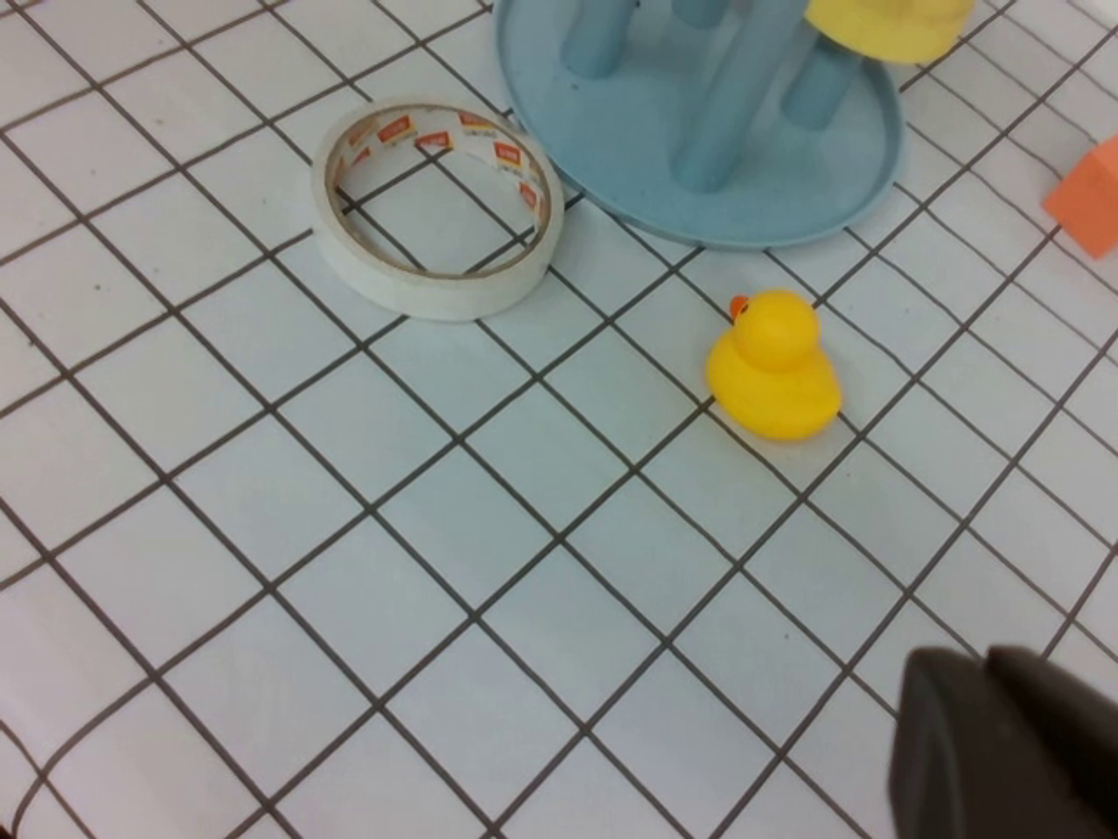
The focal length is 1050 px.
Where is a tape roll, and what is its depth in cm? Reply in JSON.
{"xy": [362, 138], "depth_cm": 39.3}
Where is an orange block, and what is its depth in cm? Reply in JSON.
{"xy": [1085, 201], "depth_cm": 45.7}
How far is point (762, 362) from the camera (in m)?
0.36
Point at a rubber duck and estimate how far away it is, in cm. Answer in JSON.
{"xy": [771, 374], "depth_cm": 36.6}
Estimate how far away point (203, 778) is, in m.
0.29
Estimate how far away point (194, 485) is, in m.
0.32
